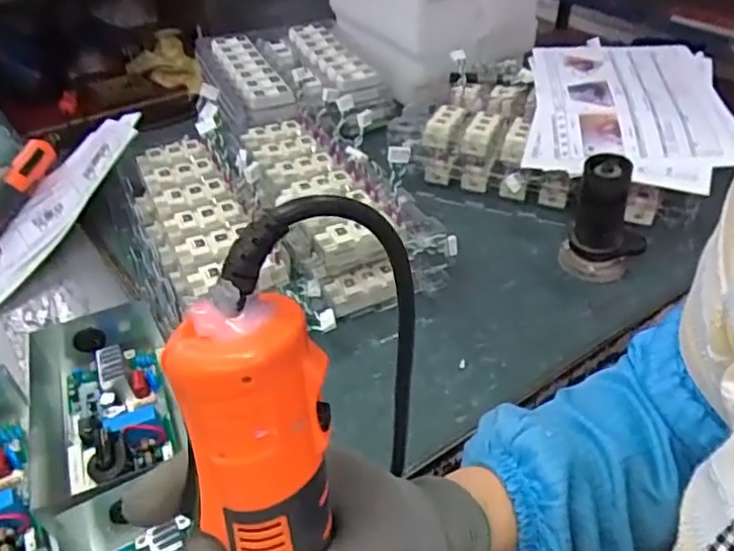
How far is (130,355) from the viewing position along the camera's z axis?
0.610m

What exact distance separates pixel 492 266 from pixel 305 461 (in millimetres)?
561

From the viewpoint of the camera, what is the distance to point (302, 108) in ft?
3.184

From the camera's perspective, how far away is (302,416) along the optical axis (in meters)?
0.202

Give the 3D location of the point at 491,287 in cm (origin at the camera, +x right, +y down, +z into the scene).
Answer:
(14.2, 1.3, 72.1)

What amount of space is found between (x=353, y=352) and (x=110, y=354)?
233 mm

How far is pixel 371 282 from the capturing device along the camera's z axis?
0.699m

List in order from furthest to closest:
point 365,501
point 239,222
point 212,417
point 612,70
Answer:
point 612,70
point 239,222
point 365,501
point 212,417

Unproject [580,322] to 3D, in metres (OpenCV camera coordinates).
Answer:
(0.229, 0.051, 0.679)

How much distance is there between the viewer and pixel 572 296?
0.717m

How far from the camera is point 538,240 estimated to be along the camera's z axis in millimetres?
815

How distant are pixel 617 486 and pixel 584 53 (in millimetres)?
823

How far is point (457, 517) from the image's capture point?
29.4 cm

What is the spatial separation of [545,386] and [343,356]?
201 mm

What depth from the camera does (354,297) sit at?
2.217 ft

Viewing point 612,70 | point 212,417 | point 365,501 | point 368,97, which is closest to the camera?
point 212,417

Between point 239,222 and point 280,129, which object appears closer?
point 239,222

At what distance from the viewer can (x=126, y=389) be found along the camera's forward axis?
56.2cm

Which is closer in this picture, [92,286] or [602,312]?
[602,312]

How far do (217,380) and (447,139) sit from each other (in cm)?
76.1

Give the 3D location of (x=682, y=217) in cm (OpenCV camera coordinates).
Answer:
(39.0, -7.2, 78.2)

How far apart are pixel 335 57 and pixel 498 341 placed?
700 mm

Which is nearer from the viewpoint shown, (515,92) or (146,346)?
(146,346)
